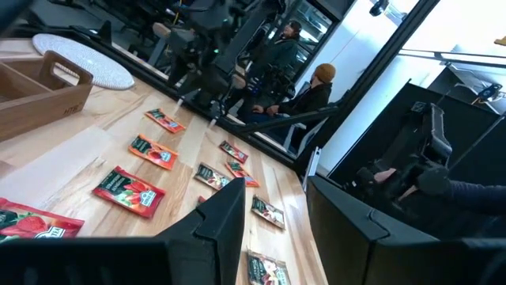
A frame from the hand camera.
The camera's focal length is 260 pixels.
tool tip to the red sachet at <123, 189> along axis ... 0.189 metres
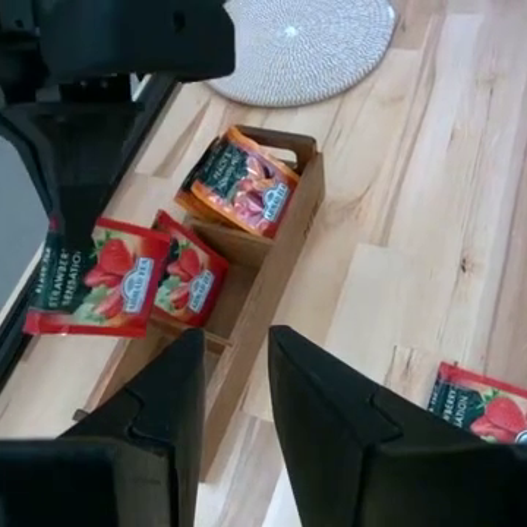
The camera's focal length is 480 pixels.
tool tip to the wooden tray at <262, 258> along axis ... 0.226 metres
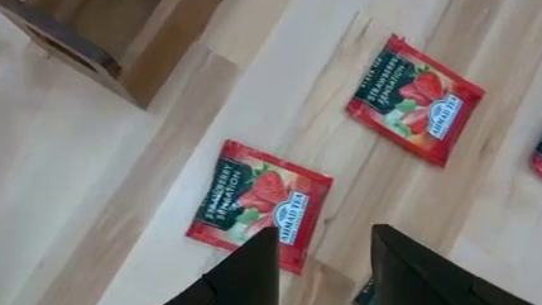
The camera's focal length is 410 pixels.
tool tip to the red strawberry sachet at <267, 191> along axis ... 0.141 metres
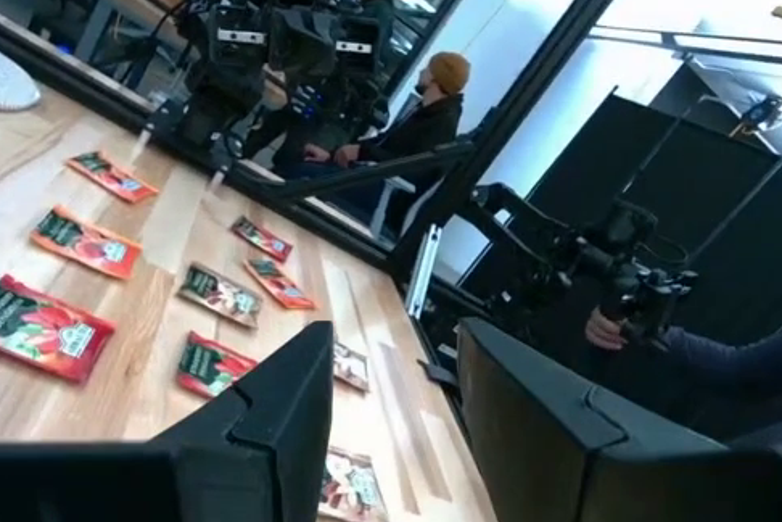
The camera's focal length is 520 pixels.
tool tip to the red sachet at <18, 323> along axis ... 0.178 metres
